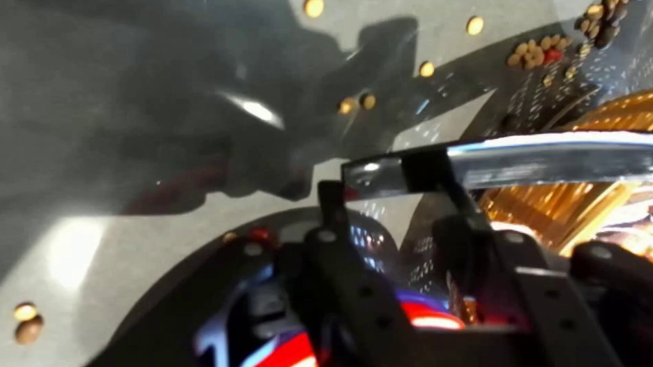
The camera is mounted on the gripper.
In camera coordinates, pixel (221, 124) has a depth of 0.15 m.
Measured from the camera, pixel (352, 66) is 0.17 m away.
In this photo, of the black ladle @ (590, 158) and pixel (616, 117), the more distant one is pixel (616, 117).
Seen from the camera, of pixel (489, 125) and pixel (491, 161) the further one is pixel (489, 125).
Looking at pixel (79, 145) and pixel (271, 154), the camera sits closer to pixel (79, 145).
In the real scene, the black ladle @ (590, 158) and pixel (271, 154) are separated by 0.10 m, point to point.
